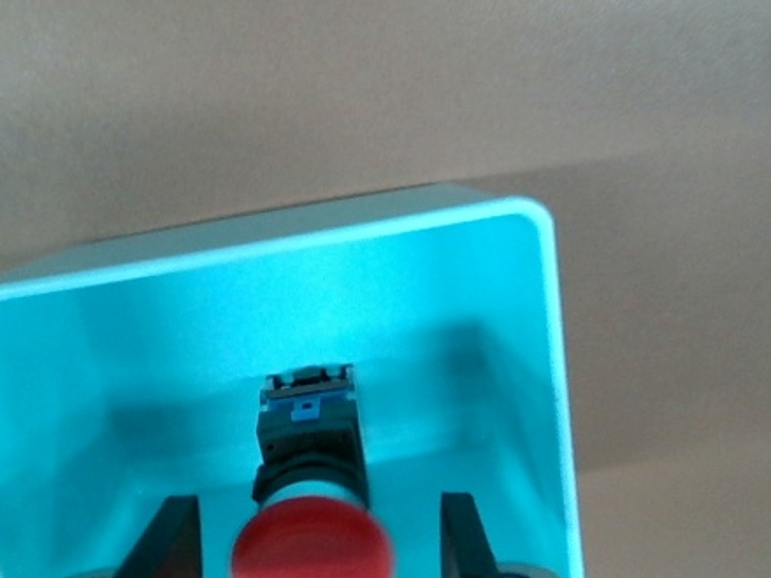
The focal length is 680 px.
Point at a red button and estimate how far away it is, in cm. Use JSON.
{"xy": [313, 557], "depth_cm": 15.1}
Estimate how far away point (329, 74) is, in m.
0.20
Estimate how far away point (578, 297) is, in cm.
22.0
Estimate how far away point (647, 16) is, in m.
0.20
